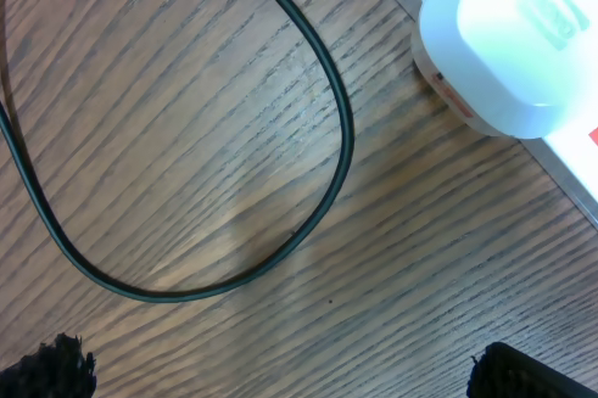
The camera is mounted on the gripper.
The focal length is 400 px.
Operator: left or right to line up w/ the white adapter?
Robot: Right
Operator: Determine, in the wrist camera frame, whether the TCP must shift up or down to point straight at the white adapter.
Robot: Up
